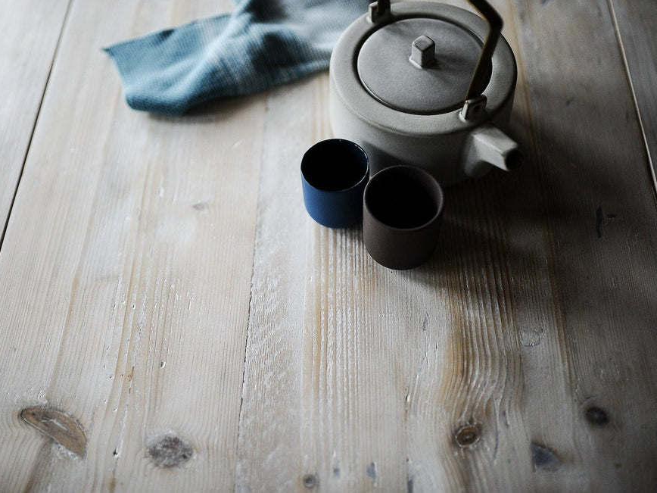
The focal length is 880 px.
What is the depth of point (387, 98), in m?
0.700
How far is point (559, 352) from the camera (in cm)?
69.1
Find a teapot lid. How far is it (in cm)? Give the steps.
Pixel: (420, 65)
Edge pixels: (356, 67), (477, 62)
Apparent span = sqrt((477 - 356)^2 + (67 - 62)^2) = 121 px
Physical span ≈ 9.7 cm
Depth = focal length * physical span / apparent span = 880 * 9.7 / 121 = 70.5 cm
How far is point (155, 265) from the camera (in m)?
0.751
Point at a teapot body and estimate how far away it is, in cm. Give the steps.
Pixel: (421, 126)
Edge pixels: (331, 66), (515, 145)
Apparent span = sqrt((515 - 331)^2 + (145 - 66)^2) = 200 px
Physical span ≈ 16.1 cm
Depth = focal length * physical span / apparent span = 880 * 16.1 / 200 = 70.8 cm
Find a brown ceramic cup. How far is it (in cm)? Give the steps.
Pixel: (402, 216)
Edge pixels: (397, 269), (406, 165)
Apparent span = sqrt((406 - 397)^2 + (269 - 165)^2) = 104 px
Physical span ≈ 8.3 cm
Depth = focal length * physical span / apparent span = 880 * 8.3 / 104 = 70.2 cm
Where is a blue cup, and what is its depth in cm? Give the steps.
Pixel: (334, 182)
Edge pixels: (334, 226), (335, 138)
Apparent span = sqrt((335 - 334)^2 + (226 - 138)^2) = 88 px
Physical span ≈ 7.3 cm
Depth = focal length * physical span / apparent span = 880 * 7.3 / 88 = 73.0 cm
